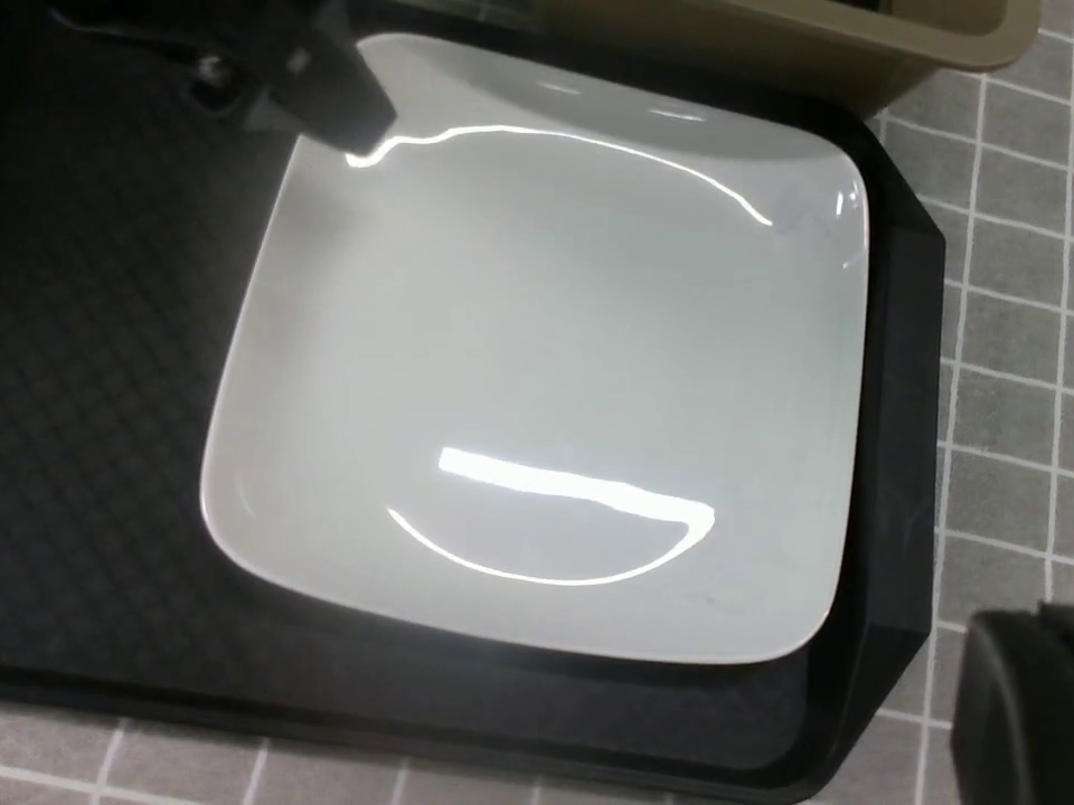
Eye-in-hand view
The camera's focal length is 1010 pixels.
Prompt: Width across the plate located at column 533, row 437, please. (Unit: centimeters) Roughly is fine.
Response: 24 centimeters

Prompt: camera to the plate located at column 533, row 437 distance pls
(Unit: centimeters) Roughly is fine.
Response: 40 centimeters

